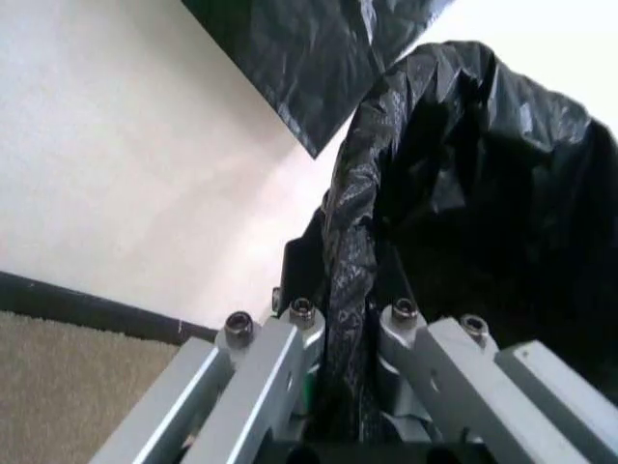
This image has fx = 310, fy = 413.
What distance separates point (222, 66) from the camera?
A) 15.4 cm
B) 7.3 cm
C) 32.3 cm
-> C) 32.3 cm
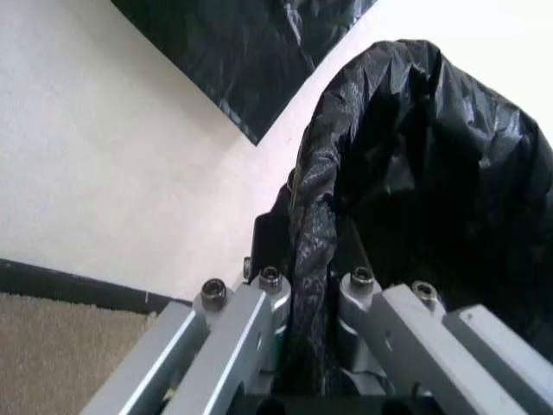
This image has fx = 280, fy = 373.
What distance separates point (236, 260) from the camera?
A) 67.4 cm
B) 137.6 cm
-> A) 67.4 cm
